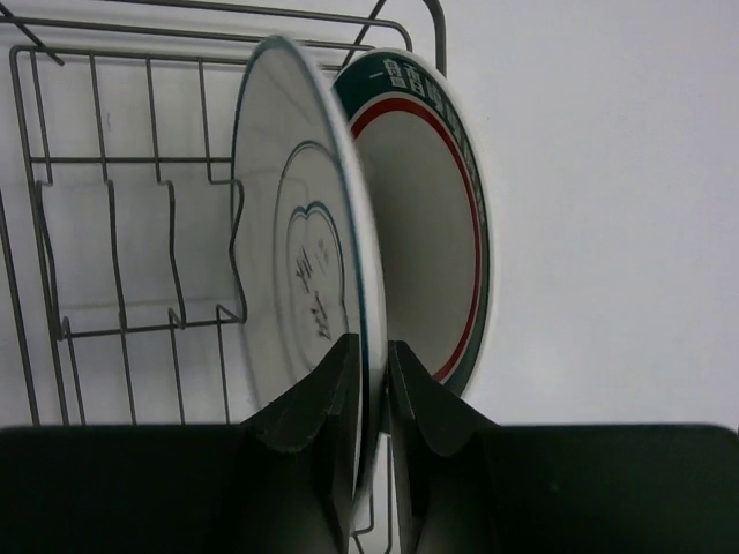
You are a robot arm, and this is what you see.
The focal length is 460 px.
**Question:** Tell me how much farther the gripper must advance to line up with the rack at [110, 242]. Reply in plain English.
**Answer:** That'd be 140 mm.

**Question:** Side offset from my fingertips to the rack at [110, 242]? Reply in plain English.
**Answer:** Something like 176 mm to the left.

